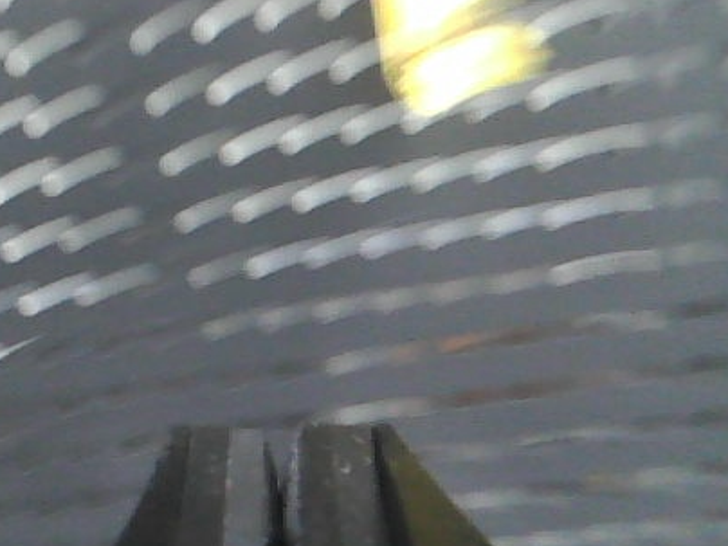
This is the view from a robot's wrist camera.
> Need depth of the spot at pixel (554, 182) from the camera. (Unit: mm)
225
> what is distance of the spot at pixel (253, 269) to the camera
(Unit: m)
0.233
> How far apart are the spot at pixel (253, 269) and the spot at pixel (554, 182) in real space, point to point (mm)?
79
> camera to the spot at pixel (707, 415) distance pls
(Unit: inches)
9.7
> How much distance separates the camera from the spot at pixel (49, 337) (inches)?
9.5
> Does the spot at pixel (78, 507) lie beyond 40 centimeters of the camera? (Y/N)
N
